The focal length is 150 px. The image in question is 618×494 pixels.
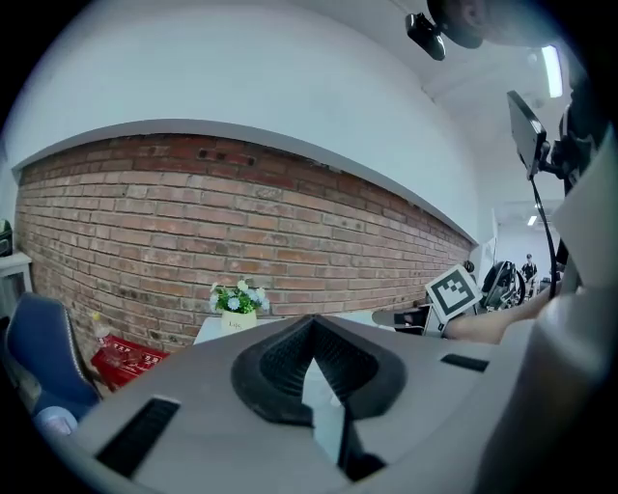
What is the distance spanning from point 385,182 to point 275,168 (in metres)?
0.501

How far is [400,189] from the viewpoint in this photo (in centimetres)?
64.1

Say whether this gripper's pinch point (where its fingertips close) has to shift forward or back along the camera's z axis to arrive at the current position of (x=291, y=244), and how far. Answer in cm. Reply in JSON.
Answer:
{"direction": "forward", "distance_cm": 46.4}

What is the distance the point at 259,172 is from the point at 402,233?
850mm

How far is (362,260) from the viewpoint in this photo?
70.6cm

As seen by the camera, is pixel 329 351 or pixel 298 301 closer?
pixel 329 351

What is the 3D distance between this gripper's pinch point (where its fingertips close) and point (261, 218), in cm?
48.3

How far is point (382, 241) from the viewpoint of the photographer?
29.56 inches

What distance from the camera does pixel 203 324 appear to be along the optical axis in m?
0.421

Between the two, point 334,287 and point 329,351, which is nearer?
point 329,351

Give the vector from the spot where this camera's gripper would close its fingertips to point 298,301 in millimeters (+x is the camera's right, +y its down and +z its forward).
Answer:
(-51, 187, 491)

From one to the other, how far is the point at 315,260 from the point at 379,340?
54.6 centimetres

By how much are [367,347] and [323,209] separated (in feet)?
1.931

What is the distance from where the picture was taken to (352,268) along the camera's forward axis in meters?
0.689

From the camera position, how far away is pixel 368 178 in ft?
1.993

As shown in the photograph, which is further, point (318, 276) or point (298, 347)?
point (318, 276)

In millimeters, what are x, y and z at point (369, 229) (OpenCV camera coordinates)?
(309, -85, 710)

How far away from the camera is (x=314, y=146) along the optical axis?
445 mm

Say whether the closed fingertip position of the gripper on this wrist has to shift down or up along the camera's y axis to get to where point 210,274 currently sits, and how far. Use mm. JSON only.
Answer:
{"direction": "down", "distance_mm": 53}

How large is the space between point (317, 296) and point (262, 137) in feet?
2.179

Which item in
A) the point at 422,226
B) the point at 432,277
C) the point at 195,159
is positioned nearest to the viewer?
the point at 195,159

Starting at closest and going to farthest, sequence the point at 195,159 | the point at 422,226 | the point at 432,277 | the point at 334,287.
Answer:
1. the point at 195,159
2. the point at 334,287
3. the point at 422,226
4. the point at 432,277

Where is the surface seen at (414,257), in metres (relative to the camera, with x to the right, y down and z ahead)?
(0.731, 0.079, 0.878)

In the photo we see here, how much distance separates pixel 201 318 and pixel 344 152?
839 millimetres

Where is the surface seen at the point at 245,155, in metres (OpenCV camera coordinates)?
(-0.243, -0.348, 0.484)

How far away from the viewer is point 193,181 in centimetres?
42.6

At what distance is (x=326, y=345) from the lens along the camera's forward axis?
0.286 feet
